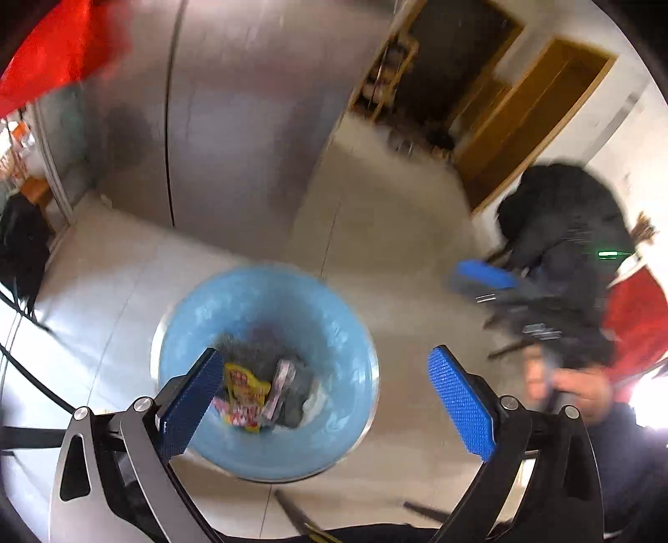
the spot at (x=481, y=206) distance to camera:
1.8 m.
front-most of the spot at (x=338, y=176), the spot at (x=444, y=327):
The spot at (x=444, y=327).
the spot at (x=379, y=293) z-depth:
1.0 m.
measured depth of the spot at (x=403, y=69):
1.5 m.
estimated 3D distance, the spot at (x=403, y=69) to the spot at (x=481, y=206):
1.3 m.
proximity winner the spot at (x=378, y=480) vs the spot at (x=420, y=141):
The spot at (x=378, y=480).
